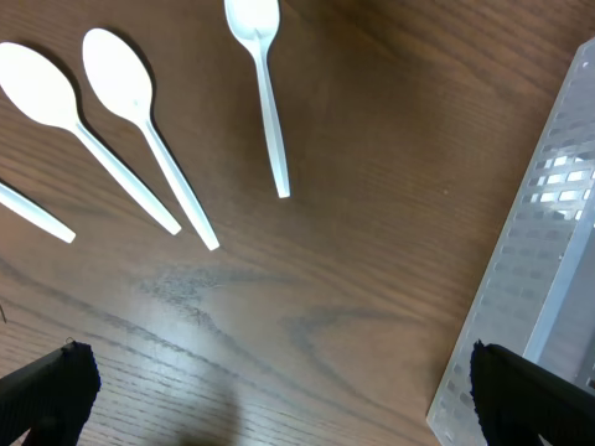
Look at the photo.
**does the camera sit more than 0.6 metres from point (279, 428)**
No

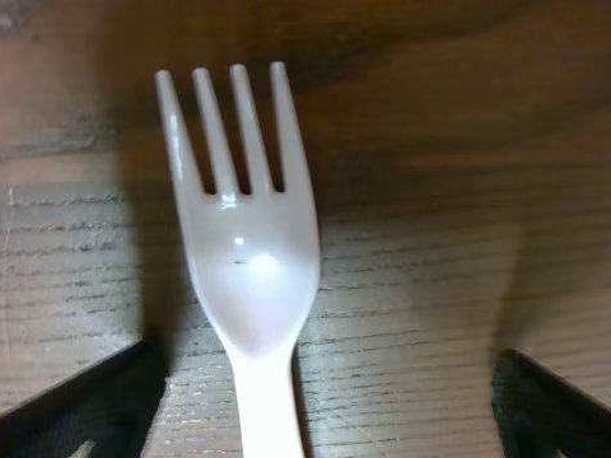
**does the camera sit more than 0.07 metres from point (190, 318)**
Yes

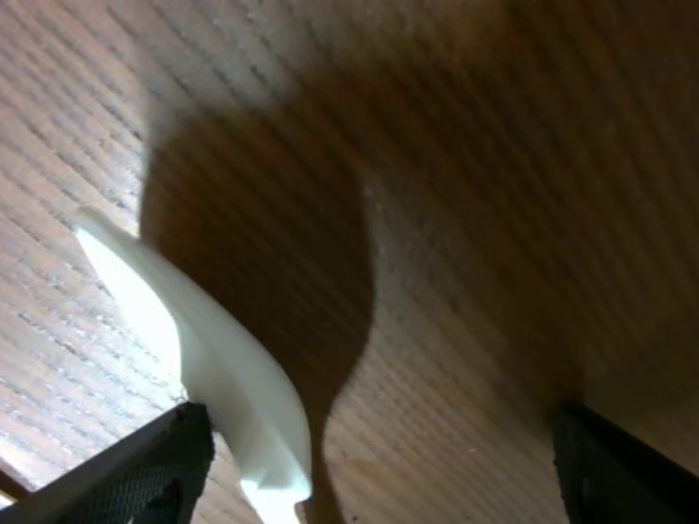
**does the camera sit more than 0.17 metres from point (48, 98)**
No

